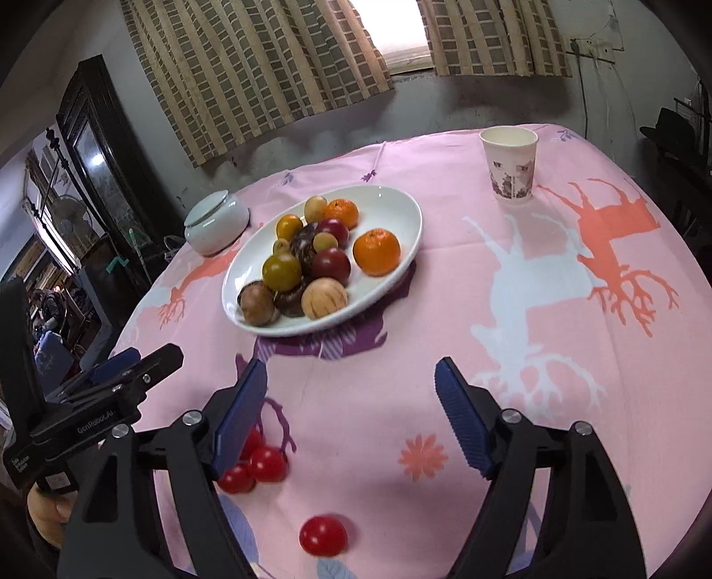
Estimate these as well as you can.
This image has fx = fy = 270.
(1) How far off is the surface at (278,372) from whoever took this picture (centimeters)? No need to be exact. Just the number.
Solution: 24
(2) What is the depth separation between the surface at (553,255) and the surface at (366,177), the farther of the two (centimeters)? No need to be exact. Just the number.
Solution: 23
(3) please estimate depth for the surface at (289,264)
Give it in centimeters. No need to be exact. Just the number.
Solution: 26
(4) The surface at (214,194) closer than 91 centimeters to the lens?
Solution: yes
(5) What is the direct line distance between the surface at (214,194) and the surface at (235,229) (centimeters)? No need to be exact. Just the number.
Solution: 9
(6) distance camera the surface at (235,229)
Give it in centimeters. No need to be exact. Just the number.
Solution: 47
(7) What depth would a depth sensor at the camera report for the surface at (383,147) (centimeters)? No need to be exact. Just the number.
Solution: 50
